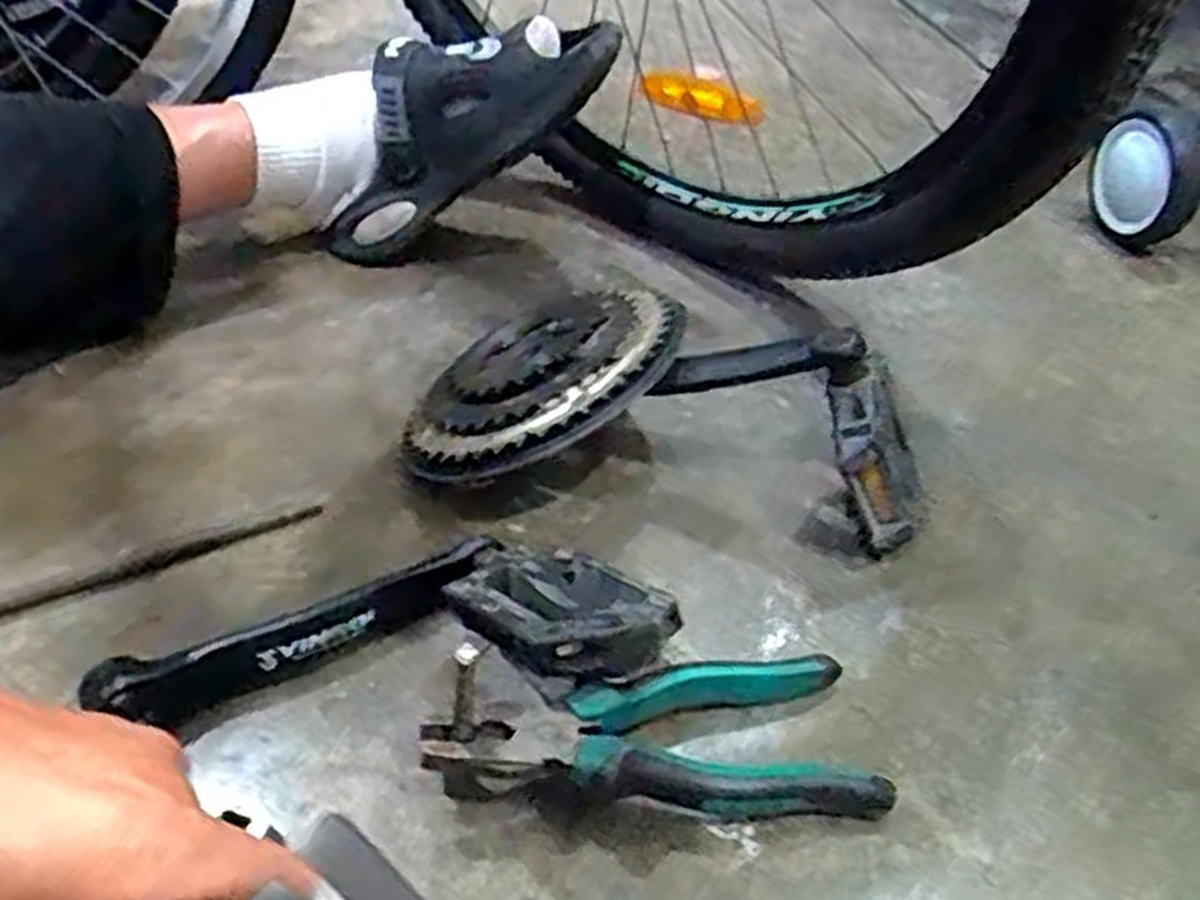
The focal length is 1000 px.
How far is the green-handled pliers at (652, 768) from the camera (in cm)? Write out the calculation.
Edge pixels: (442, 784), (895, 787)
True size across the view: about 18.9 cm
Size in pixels = sqrt((895 - 442)^2 + (787 - 784)^2) = 453 px
Depth = focal length * true size / size in pixels = 1000 * 18.9 / 453 = 41.7 cm
